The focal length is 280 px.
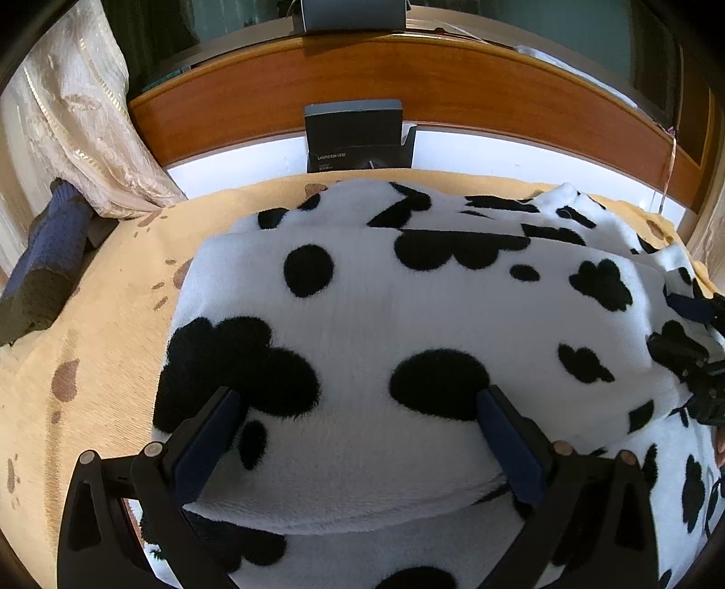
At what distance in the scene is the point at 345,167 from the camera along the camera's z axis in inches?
10.89

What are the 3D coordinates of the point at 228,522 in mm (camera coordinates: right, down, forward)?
(-47, 79, 72)

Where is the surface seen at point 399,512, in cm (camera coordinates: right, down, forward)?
(1.5, 6.8, 7.4)

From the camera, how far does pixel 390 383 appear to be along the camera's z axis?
0.102 metres

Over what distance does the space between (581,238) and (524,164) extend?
0.550 feet

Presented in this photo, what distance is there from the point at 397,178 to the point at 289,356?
22.3 cm

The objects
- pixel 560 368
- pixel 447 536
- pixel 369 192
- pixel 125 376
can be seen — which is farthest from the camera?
pixel 369 192

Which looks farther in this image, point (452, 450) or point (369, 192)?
point (369, 192)

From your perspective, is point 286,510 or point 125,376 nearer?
point 286,510

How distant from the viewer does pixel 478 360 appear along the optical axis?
0.346 ft

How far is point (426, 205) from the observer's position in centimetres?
19.8

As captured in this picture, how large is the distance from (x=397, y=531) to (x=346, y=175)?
0.289 metres

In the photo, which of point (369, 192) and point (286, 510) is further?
point (369, 192)

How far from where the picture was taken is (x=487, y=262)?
0.439ft

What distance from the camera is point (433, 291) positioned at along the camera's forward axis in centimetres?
12.6

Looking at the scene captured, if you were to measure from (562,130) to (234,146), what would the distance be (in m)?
0.410

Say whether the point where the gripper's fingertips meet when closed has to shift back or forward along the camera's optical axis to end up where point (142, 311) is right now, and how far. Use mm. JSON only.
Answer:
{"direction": "forward", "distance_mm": 39}

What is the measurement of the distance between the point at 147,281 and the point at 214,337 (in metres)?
0.143

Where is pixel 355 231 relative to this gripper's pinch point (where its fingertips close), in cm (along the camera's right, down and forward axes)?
(0.0, -7.6, 1.7)

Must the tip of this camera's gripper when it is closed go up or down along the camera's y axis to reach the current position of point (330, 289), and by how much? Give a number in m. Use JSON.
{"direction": "up", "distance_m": 0.043}

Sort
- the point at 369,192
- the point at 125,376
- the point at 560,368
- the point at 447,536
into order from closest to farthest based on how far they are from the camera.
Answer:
the point at 447,536, the point at 560,368, the point at 125,376, the point at 369,192

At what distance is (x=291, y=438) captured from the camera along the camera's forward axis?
0.293ft

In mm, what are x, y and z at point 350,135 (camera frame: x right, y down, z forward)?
(-6, -174, 243)

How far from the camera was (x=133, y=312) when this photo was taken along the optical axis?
17.0 centimetres

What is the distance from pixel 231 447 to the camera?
0.086 meters

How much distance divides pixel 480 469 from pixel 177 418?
12.2 cm

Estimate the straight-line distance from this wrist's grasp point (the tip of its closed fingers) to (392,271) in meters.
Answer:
0.055
